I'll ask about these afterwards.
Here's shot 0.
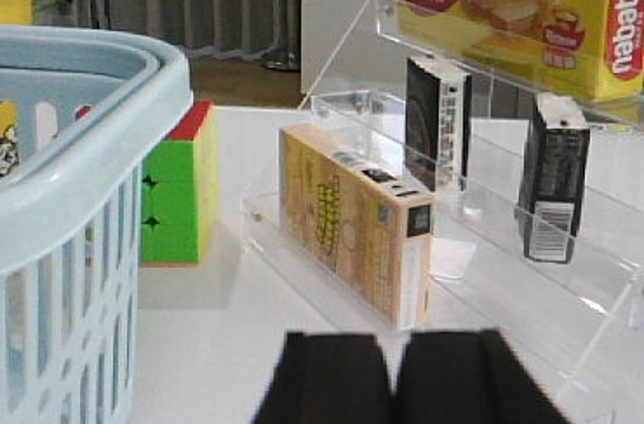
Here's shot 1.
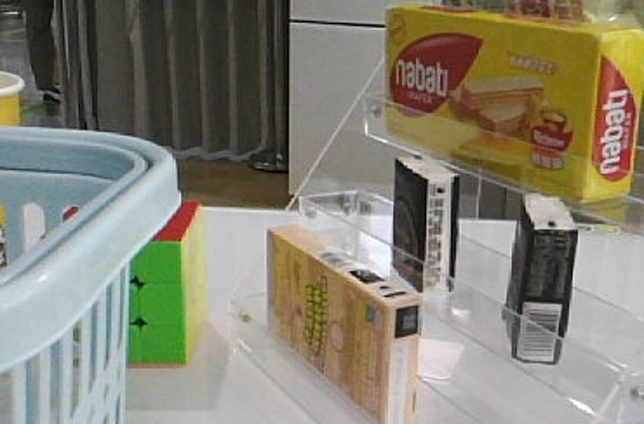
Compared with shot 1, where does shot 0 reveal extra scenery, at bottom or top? bottom
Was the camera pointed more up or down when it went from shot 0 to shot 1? up
